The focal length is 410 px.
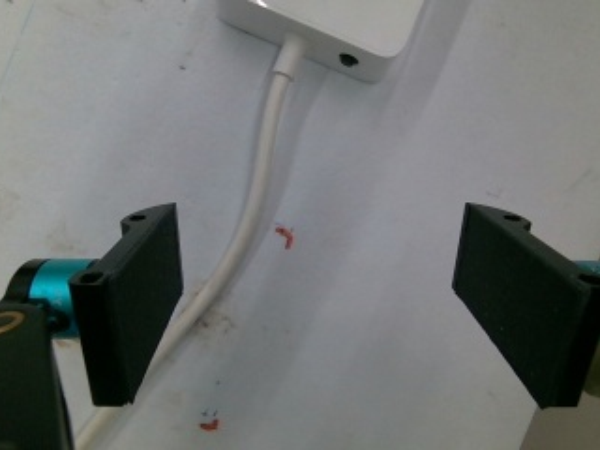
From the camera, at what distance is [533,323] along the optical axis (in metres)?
0.082

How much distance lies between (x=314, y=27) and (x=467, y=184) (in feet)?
0.334

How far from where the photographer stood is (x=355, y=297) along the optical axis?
195 mm

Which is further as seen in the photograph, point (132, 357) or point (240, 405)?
point (240, 405)

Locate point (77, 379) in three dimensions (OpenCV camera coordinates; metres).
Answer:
(-0.105, 0.073, 0.187)

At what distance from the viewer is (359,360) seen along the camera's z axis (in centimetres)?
19.5

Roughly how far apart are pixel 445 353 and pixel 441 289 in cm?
3.1

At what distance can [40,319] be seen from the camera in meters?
0.065

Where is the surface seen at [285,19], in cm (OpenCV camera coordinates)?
(-0.6, -8.4, 16.5)

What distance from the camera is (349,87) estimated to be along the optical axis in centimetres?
19.4

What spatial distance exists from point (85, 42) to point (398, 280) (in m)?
0.186

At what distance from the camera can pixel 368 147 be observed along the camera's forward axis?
0.195 m

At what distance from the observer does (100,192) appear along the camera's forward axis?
0.614 feet

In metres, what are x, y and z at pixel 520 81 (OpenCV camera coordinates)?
(0.106, -0.069, 0.199)

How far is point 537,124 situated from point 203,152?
16.1 cm

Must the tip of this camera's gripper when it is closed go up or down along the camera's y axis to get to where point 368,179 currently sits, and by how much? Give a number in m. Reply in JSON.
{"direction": "up", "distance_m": 0.024}

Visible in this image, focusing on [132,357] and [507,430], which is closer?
[132,357]

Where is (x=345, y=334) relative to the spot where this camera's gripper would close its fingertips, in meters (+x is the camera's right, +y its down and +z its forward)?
(0.016, 0.050, 0.083)

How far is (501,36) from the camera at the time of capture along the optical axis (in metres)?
0.198

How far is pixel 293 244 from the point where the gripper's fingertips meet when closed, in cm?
8.1

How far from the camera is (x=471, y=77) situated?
19.7 centimetres

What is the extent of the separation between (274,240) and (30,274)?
0.395ft

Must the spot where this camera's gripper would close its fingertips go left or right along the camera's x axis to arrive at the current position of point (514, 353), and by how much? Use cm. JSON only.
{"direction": "right", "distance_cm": 4.1}

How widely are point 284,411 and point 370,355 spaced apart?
49mm
